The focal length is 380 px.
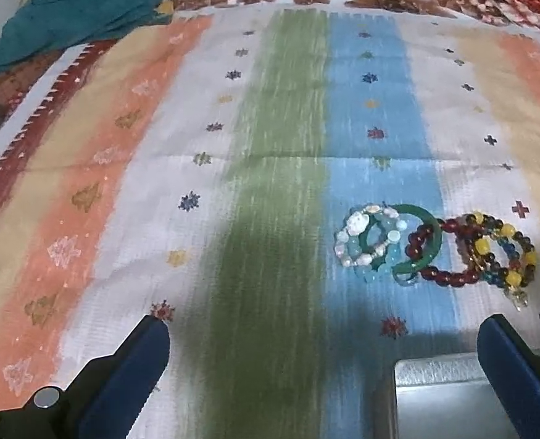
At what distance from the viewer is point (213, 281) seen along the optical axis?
0.315 meters

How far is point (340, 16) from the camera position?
1.993ft

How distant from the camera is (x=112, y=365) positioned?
8.7 centimetres

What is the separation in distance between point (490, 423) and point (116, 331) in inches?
11.90

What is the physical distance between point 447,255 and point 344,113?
21.8 cm

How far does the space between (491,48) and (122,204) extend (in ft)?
2.053

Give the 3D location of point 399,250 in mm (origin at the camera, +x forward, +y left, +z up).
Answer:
(322, -114, -28)

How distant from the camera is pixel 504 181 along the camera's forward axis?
0.349m

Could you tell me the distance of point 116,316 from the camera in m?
0.301

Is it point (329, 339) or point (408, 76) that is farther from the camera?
point (408, 76)

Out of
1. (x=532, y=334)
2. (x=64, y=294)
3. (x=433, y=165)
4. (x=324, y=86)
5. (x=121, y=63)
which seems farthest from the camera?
(x=121, y=63)

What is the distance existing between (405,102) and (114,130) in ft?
1.240

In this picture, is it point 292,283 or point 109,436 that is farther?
point 292,283

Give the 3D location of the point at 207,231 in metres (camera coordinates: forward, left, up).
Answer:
(0.348, 0.058, -0.011)

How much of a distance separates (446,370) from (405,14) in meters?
0.651

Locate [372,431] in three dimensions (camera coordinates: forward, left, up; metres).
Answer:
(0.229, -0.067, -0.149)

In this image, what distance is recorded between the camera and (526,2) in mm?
622

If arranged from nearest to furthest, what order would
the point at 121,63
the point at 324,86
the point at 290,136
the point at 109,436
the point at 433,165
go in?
the point at 109,436 < the point at 433,165 < the point at 290,136 < the point at 324,86 < the point at 121,63

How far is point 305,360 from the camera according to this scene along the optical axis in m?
0.267

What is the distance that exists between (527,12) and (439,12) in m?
0.247

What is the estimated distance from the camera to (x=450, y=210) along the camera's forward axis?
1.104 ft

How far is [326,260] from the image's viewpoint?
321 mm

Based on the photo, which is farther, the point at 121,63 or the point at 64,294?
the point at 121,63
